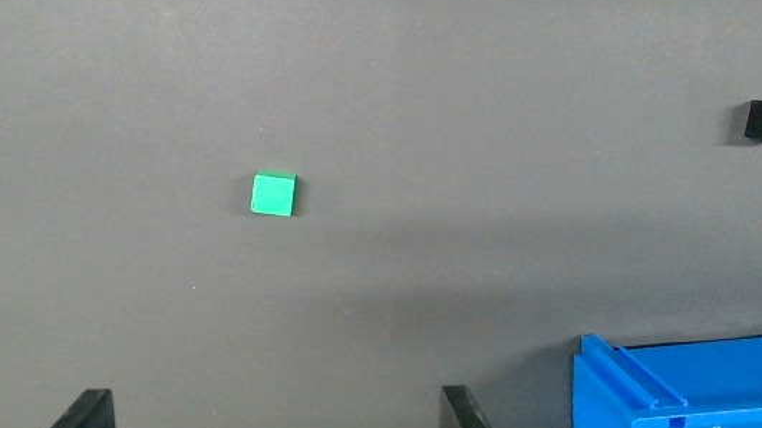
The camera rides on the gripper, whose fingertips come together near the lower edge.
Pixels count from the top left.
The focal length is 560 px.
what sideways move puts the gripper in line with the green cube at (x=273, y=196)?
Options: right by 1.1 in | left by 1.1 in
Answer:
left by 1.1 in
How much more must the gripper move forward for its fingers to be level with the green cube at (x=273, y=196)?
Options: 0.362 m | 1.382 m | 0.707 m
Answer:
0.362 m
